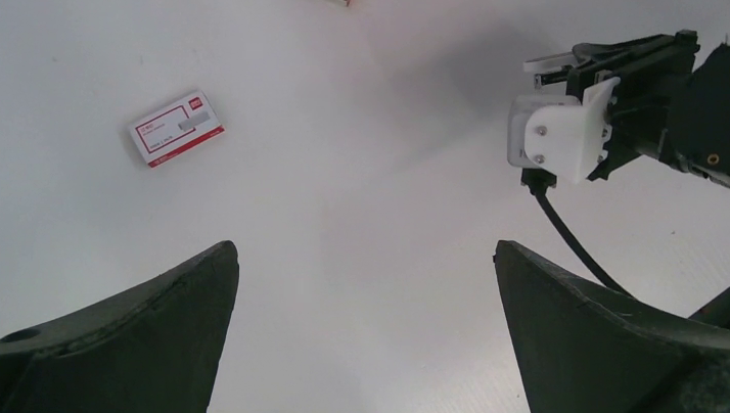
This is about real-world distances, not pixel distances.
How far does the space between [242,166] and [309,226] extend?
0.078m

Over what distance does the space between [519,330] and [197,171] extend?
32.1cm

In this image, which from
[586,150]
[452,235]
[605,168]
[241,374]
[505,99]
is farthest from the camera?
[505,99]

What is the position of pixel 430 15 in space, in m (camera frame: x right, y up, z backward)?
(0.064, 0.184, -0.421)

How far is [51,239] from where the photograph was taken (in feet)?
1.181

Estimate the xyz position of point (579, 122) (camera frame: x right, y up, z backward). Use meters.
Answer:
(0.125, 0.049, -0.253)

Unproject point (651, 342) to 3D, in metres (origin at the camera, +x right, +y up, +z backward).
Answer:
(0.044, -0.021, -0.067)

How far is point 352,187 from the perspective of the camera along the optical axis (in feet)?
1.271

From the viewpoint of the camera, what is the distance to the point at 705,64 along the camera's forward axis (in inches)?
7.74

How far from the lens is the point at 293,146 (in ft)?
1.276

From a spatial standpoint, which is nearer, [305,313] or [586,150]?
[586,150]

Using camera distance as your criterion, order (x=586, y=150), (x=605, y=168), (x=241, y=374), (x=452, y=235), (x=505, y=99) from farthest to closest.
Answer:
1. (x=505, y=99)
2. (x=452, y=235)
3. (x=241, y=374)
4. (x=605, y=168)
5. (x=586, y=150)

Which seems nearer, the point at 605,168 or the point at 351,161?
the point at 605,168

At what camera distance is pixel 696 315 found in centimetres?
39.6

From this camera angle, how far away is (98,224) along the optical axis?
36.5 centimetres

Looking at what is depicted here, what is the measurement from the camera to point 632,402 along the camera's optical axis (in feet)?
0.235

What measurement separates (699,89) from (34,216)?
0.460 meters

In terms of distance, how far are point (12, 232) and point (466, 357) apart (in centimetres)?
38.6

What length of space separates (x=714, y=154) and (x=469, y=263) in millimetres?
214

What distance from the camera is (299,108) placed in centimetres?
39.5

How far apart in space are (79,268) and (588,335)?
38.8 cm

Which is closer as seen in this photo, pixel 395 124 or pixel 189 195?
pixel 189 195

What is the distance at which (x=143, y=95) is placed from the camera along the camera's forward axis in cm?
38.5
